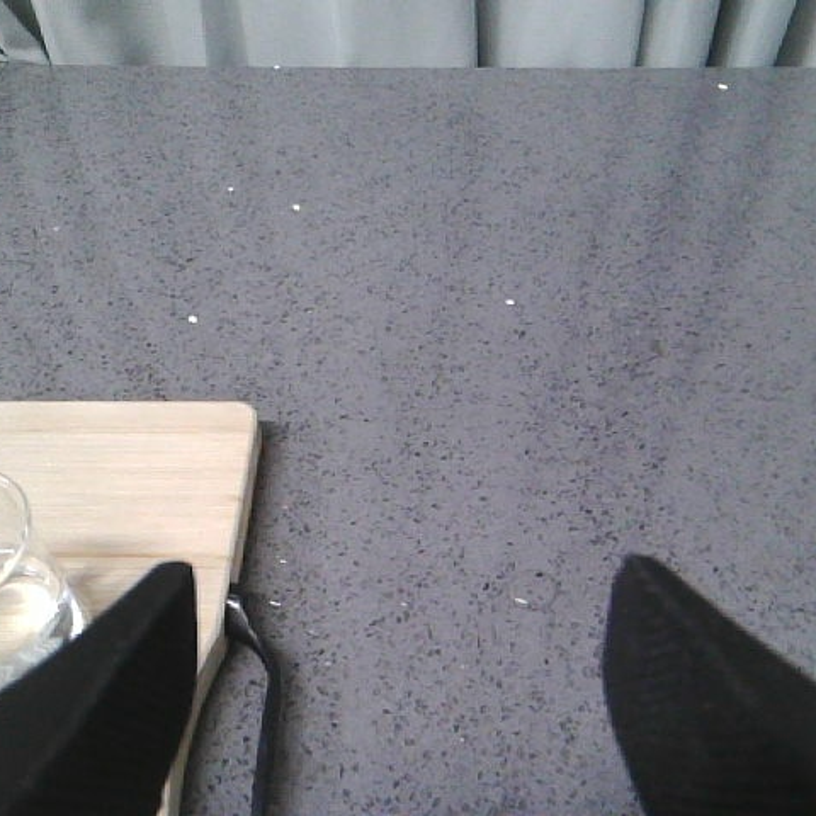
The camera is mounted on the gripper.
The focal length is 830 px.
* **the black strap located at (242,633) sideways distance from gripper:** left 5.6 cm
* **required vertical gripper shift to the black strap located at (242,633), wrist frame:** down 10.1 cm
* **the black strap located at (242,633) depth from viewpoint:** 27.5 cm
